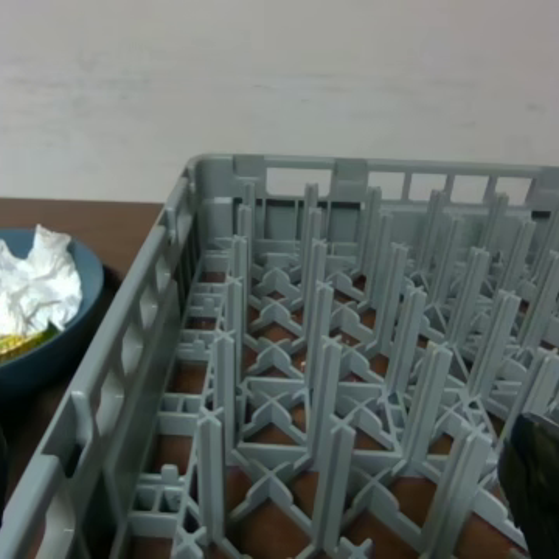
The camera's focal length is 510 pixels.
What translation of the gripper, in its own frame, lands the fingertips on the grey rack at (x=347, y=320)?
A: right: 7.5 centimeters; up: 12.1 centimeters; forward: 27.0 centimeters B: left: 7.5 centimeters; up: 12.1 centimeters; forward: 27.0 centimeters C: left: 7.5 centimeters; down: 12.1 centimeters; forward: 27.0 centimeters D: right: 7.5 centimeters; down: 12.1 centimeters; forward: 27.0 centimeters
D
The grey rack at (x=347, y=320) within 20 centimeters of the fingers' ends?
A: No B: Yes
A
